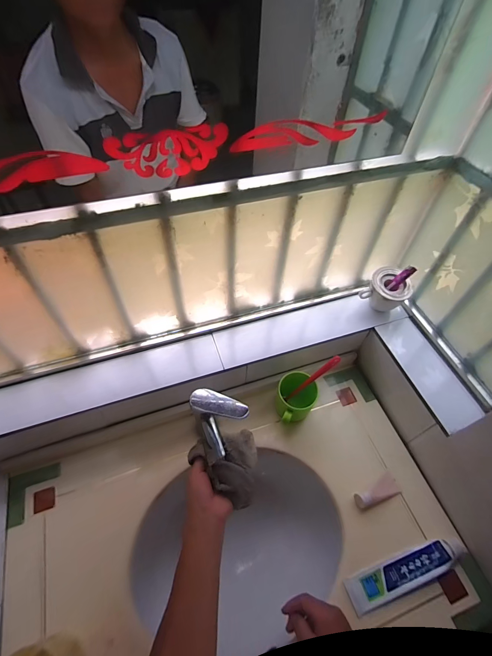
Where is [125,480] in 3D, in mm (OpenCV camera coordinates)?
(-240, 304, 631)

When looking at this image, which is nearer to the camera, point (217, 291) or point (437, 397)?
point (217, 291)

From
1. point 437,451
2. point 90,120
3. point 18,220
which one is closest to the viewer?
point 18,220

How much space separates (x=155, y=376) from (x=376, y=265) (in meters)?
0.597

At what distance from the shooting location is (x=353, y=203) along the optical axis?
1.827ft

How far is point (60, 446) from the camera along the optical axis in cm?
64.5

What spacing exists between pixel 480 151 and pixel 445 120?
79 mm

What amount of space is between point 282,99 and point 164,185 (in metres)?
0.429

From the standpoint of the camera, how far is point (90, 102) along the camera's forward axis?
752mm

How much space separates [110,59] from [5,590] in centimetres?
107.6

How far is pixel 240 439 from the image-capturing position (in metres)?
0.578

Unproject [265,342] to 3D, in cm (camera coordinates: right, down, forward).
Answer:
(5.3, 4.0, 85.1)

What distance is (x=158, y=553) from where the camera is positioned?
64.5 centimetres

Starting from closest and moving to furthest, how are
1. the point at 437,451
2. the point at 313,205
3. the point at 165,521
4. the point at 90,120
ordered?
the point at 313,205 → the point at 437,451 → the point at 165,521 → the point at 90,120

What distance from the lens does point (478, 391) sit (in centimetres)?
60.7

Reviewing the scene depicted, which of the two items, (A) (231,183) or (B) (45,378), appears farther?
(B) (45,378)

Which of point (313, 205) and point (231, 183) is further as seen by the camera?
point (313, 205)

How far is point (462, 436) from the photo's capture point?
21.62 inches

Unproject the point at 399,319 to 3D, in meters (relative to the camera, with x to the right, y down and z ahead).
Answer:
(0.363, -0.021, 0.749)

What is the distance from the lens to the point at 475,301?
1.911 feet

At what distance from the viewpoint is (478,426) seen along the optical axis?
1.712 feet

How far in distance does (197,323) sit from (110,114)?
58.0 cm

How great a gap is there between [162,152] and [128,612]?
698 mm
